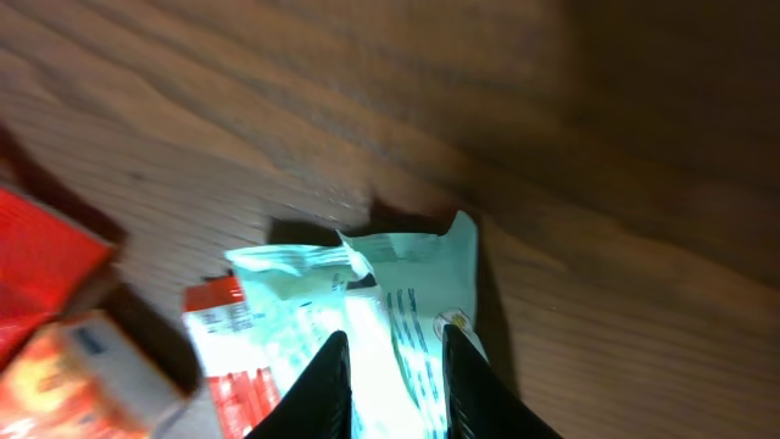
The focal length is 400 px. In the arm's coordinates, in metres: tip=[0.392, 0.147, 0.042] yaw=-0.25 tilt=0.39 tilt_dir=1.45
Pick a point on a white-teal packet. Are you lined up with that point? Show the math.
White-teal packet: at (385, 287)
Spot straight below the gripper: (390, 332)
Offset right in the image ~ -0.001 m
Offset up in the image ~ 0.013 m
Image right, in the arm's axes = (cos(yaw), sin(yaw)) = (cos(-0.25), sin(-0.25)) = (0.969, -0.247)
Image up, in the arm's axes = (-sin(yaw), cos(yaw)) = (0.247, 0.969)
Move = offset right * image right + offset up * image up = -0.001 * (0.969, -0.247) + 0.013 * (0.247, 0.969) = (0.002, 0.013) m
Goal = tip + move = (0.392, 0.147) + (0.002, 0.013) = (0.394, 0.160) m
Distance to move = sqrt(0.002**2 + 0.013**2) = 0.013 m
Lined up (within 0.02 m)? 0.013 < 0.02, so yes
